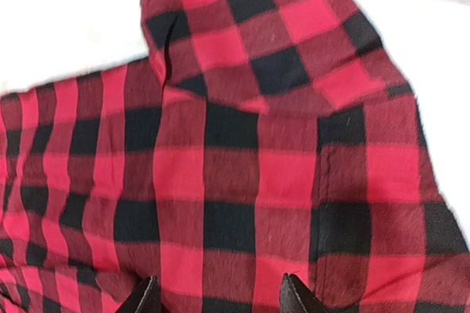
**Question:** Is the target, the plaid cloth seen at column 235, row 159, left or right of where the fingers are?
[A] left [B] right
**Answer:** B

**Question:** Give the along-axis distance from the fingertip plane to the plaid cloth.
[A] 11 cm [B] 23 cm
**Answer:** A

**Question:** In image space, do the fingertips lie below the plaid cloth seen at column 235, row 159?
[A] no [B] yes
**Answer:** B

